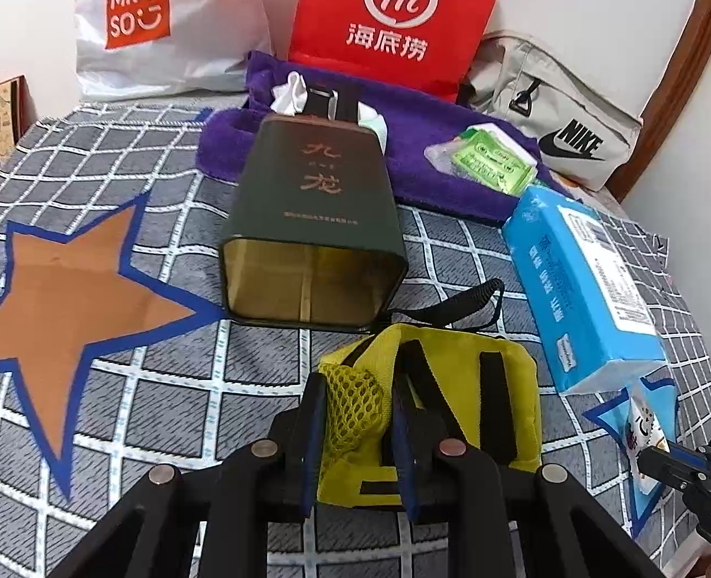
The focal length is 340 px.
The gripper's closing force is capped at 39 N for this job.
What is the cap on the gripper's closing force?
The closing force is capped at 39 N.
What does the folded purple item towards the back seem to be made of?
It seems to be made of soft, fluffy fabric, like a towel.
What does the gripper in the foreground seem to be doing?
It seems to be grasping or handling a yellow pouch with black straps.
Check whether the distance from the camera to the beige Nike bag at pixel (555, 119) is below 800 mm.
Yes
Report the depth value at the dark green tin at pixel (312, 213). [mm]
139
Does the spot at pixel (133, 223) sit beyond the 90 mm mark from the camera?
Yes
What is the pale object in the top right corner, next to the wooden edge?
A Nike bag
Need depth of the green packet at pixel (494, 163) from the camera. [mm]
287
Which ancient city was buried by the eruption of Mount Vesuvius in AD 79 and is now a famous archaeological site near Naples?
The city was Pompeii.
